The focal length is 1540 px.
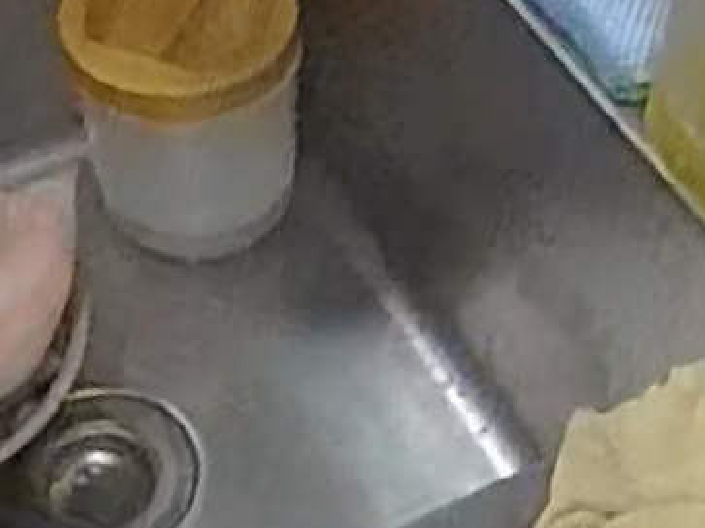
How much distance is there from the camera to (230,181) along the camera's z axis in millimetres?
991

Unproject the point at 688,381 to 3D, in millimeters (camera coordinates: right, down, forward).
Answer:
(123, 43, 568)

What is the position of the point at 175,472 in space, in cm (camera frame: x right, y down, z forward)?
(-10.7, 12.7, 92.9)

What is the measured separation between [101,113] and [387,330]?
23.0 centimetres

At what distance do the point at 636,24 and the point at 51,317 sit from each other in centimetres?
35.9

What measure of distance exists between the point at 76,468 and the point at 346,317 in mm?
191

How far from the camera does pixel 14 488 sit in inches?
36.59

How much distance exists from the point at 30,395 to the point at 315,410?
0.183 m

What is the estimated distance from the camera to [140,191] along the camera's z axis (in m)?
1.001

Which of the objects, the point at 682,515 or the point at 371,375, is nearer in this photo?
the point at 682,515

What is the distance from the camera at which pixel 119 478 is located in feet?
3.050

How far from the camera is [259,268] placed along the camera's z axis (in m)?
0.990

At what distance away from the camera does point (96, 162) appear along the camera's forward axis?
0.994m

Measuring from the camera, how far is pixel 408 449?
0.915m

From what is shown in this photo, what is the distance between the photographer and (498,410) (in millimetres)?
919

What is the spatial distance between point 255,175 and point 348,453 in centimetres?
19.2

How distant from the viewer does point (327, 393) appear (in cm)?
94.1

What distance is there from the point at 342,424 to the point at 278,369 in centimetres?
5.7

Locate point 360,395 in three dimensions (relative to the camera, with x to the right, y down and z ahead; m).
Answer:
(0.005, 0.080, 0.938)
